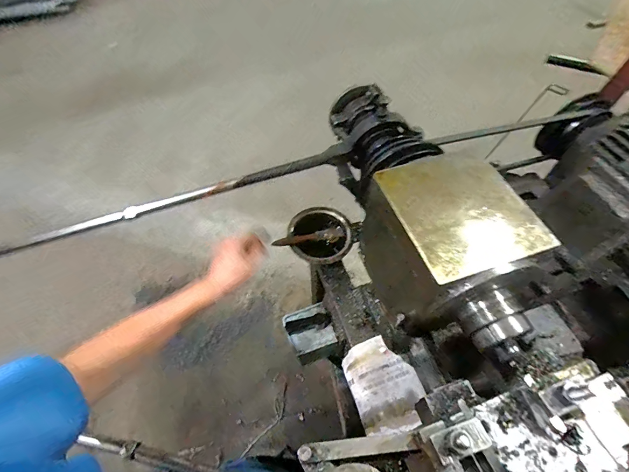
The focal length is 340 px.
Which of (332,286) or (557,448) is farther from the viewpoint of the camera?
(332,286)

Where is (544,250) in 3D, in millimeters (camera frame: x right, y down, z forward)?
(256, 16, 375)

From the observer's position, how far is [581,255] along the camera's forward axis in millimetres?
519

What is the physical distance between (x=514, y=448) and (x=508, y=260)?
19.8 centimetres

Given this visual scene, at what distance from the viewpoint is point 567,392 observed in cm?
33.6

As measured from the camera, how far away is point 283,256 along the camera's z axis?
1478mm

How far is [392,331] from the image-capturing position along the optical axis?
1.633 feet

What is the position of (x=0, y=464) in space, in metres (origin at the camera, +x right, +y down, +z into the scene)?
(-0.195, 0.142, 0.209)

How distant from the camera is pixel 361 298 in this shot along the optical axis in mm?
664

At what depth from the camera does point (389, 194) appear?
0.424 m

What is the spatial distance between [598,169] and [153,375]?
1.458 m

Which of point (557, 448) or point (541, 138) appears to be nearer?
point (557, 448)

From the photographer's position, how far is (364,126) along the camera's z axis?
544mm

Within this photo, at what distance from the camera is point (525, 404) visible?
375mm

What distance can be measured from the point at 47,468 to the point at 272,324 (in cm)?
116.2

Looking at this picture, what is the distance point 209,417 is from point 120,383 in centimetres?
35.5

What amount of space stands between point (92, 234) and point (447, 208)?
21.67 inches

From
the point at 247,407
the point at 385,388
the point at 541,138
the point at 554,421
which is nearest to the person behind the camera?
the point at 554,421

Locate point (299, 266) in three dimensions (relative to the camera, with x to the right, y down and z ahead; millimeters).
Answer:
(-64, 135, 1464)

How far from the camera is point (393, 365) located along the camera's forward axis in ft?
1.861

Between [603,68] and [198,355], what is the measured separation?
149.9 centimetres

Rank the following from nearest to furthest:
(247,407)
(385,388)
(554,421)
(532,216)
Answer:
(554,421), (532,216), (385,388), (247,407)

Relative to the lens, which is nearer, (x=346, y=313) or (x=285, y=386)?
(x=346, y=313)
